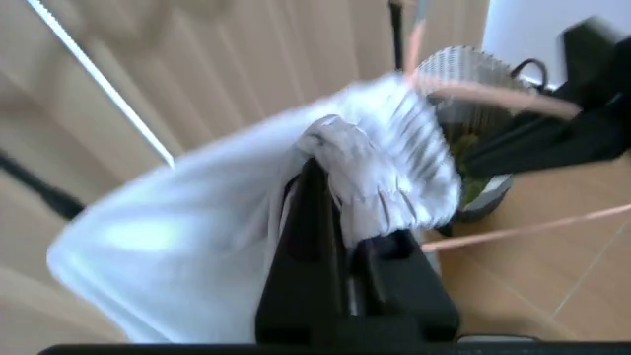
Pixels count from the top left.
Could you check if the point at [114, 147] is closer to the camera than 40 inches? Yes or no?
Yes

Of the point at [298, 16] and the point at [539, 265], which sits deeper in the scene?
The point at [539, 265]

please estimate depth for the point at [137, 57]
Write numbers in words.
Twenty-four inches

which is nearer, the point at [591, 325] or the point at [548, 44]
The point at [591, 325]

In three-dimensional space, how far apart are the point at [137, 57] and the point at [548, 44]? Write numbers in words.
Sixty-two inches

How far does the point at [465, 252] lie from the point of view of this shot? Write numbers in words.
Forty-four inches

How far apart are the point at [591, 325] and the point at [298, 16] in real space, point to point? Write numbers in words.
Forty-seven inches

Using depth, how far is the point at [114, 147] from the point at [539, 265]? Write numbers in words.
Fifty inches

